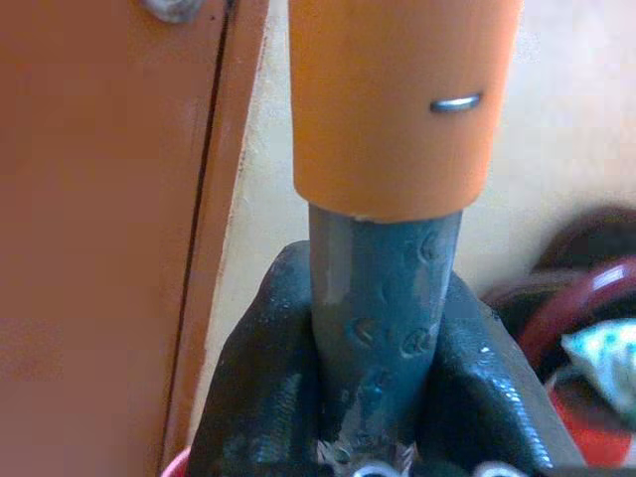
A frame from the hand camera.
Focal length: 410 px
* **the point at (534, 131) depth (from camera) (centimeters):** 60
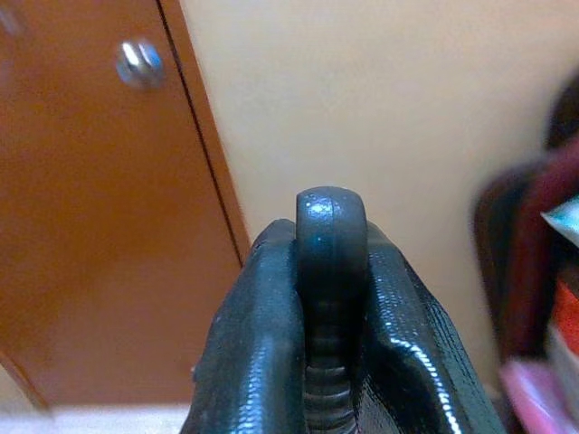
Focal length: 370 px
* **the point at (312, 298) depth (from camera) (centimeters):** 7
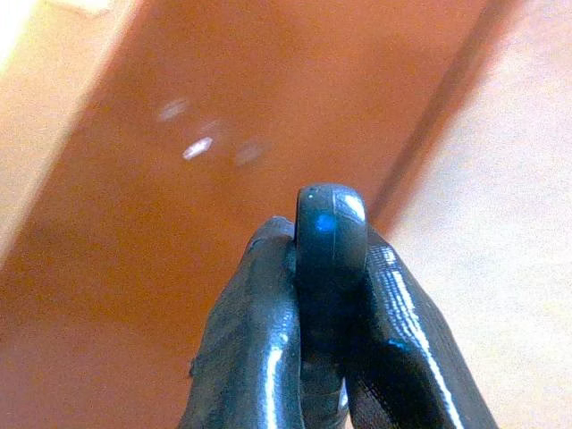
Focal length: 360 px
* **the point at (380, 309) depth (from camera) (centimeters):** 6
